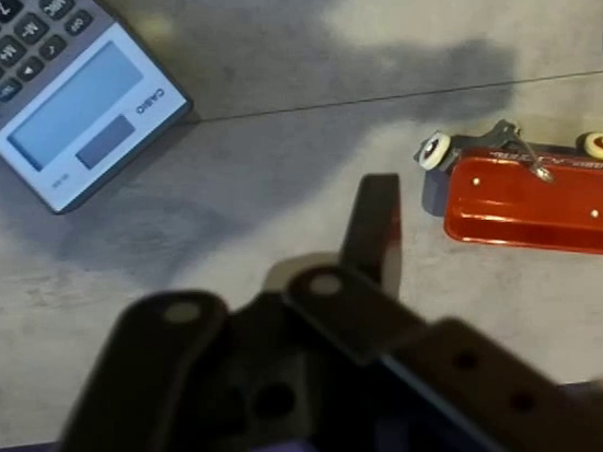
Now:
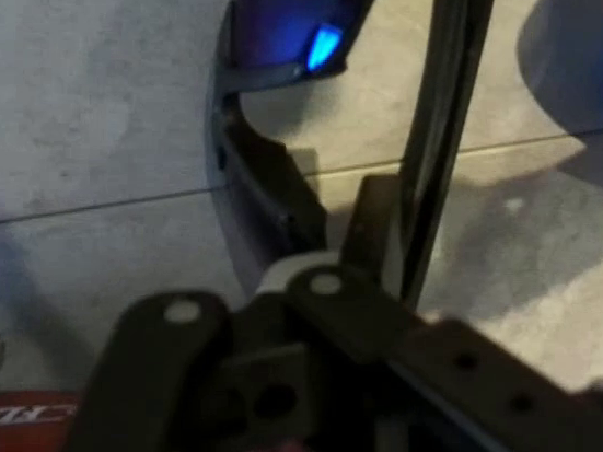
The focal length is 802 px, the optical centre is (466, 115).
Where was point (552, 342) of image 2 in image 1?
out of view
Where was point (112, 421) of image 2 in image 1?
on the gripper
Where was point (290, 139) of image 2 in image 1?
out of view
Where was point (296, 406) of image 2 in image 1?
on the gripper
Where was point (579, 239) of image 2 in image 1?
out of view
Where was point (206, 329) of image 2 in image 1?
on the gripper
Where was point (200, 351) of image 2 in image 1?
on the gripper
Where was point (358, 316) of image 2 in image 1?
on the gripper
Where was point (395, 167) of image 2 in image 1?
out of view
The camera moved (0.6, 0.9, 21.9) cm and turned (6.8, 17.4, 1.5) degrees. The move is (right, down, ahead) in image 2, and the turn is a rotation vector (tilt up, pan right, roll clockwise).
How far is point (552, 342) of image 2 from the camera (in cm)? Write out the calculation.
Match in image 1: out of view, so can't triangulate
Estimated depth ≈ 24.3 cm
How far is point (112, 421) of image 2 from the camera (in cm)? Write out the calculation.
Match in image 1: it moves with the camera, so can't triangulate
Estimated depth ≈ 8.8 cm
